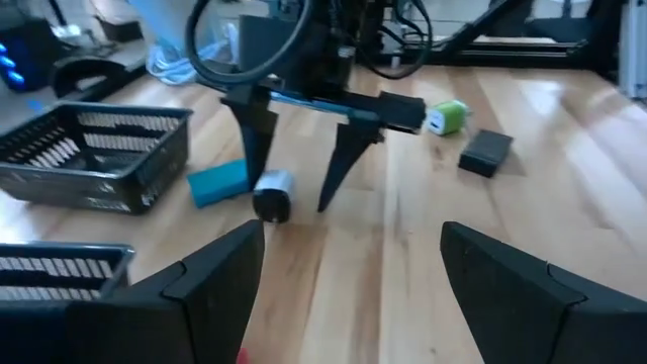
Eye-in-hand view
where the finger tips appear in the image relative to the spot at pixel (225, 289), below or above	Above
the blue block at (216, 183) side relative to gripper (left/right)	Left
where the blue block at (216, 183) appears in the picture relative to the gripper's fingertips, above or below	Above
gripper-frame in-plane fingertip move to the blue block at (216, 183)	0.11 m to the left / 0.04 m down
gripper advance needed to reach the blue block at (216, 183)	0.18 m
